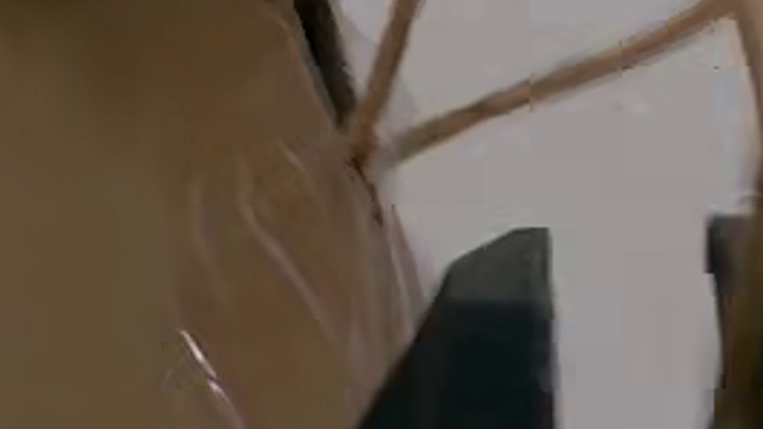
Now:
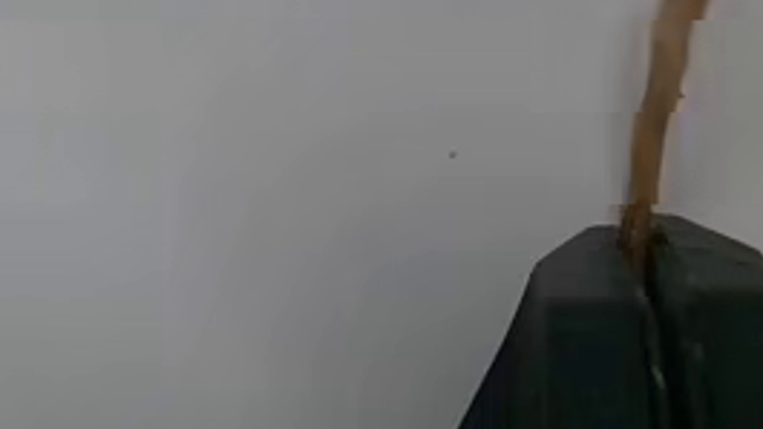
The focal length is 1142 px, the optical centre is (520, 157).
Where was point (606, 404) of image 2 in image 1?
on the gripper
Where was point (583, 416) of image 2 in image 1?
on the gripper
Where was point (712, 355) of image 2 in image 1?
on the gripper
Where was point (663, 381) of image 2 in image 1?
on the gripper
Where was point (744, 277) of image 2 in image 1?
on the gripper
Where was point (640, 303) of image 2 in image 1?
on the gripper
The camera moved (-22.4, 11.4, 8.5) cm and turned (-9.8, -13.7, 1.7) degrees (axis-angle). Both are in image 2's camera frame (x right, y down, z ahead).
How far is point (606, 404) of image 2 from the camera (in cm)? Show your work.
Same point in image 1: it moves with the camera, so can't triangulate
Depth by eye: about 6.8 cm
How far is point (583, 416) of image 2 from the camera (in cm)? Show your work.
Same point in image 1: it moves with the camera, so can't triangulate
Depth by eye: about 6.8 cm
